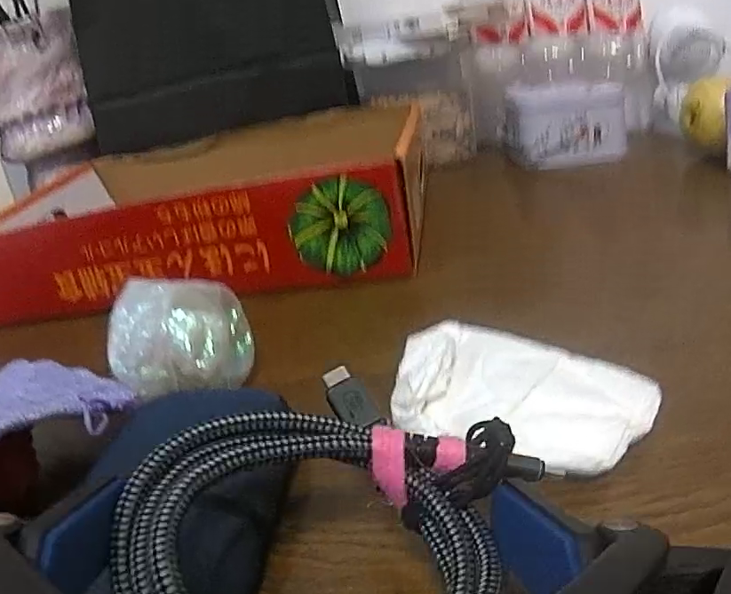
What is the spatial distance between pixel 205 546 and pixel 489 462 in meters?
0.08

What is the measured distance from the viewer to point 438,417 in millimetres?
234

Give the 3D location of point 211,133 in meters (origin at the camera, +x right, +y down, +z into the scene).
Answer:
(-0.142, -0.155, 0.597)

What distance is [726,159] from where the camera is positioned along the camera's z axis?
0.50 meters

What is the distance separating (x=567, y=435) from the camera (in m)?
0.21

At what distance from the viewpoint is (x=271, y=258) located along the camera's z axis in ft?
1.26

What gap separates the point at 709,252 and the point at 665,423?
167 millimetres

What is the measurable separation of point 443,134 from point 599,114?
0.14 metres

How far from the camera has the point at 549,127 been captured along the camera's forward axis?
54.6cm

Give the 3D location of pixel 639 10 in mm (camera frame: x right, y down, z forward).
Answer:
(278, -287, 577)

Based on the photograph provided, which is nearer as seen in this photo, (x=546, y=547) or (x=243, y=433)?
(x=546, y=547)

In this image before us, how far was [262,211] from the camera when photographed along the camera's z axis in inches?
14.58

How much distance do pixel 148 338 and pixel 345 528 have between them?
114 mm

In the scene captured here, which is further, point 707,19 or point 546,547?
point 707,19

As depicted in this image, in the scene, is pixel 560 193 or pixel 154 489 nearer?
pixel 154 489

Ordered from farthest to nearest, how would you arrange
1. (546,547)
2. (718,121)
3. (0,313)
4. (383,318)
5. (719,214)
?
(718,121) → (0,313) → (719,214) → (383,318) → (546,547)

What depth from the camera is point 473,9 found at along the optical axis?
512mm

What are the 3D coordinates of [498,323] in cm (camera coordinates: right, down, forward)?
(6.4, 1.2, 31.4)

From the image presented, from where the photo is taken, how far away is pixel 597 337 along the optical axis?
286 millimetres

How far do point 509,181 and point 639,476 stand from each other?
360mm

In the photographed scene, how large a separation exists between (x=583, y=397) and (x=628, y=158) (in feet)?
1.26

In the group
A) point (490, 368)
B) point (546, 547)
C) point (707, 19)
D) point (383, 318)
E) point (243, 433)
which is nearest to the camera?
point (546, 547)

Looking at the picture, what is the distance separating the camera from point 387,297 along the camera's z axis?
1.183ft
